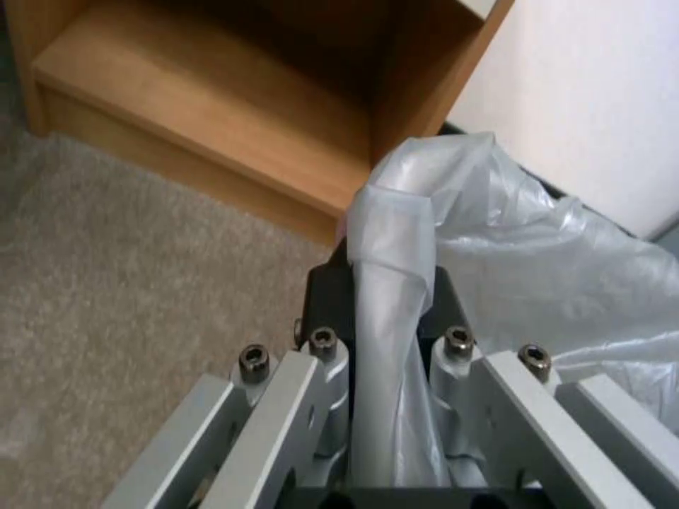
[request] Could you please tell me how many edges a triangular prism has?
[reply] A triangular prism has nine edges.
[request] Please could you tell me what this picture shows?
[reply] It shows a close view of a mechanical gripper grasping a sheet-like, see-through plastic bag near a wooden shelf unit and carpet.
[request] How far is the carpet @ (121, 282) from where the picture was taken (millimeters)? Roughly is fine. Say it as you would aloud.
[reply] three hundred thirty-seven millimetres
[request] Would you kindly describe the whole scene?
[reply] A metal gripper with visible bolts reaches in from the bottom of the view, with crumpled, translucent plastic gathered between its jaws. The plastic spreads out to the right, beside a plain white surface. Behind it are a beige-grey carpet and an open wooden shelf unit.
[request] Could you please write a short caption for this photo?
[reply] A gripper holds translucent plastic above a carpeted floor.
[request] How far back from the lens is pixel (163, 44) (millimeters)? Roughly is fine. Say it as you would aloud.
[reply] four hundred twenty millimetres
